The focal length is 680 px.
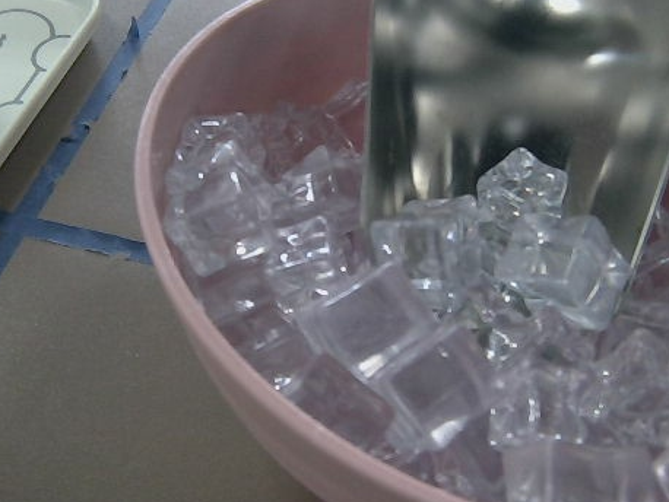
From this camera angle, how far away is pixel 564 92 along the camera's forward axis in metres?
0.21

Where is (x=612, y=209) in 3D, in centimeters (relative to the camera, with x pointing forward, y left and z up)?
(20.7, -8.4, 1.3)

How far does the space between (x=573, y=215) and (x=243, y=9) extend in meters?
0.12

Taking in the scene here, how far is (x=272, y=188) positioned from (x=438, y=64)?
0.06 meters

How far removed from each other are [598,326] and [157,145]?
125 millimetres

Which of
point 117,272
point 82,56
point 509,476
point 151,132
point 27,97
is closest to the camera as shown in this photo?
point 509,476

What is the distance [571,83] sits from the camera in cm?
21.0

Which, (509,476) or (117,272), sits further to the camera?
(117,272)

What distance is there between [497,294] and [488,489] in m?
0.06

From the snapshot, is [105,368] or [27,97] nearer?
[105,368]

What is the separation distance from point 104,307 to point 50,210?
5.3 centimetres

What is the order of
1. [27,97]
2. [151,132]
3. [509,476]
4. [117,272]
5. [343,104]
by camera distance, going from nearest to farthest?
[509,476], [151,132], [343,104], [117,272], [27,97]

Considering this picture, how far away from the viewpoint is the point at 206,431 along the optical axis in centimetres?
22.5

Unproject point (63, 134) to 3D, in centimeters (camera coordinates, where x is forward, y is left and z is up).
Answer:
(29.8, 11.9, 5.1)

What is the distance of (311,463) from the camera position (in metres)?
0.13

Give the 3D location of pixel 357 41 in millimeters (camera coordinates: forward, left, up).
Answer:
(228, -8, 70)

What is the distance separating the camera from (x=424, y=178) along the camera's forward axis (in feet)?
0.68

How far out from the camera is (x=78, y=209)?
0.900 feet

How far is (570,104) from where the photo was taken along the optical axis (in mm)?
210

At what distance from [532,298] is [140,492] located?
0.436 feet

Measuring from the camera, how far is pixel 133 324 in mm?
246

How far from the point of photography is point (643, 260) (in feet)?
0.68

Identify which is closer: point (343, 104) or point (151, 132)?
point (151, 132)
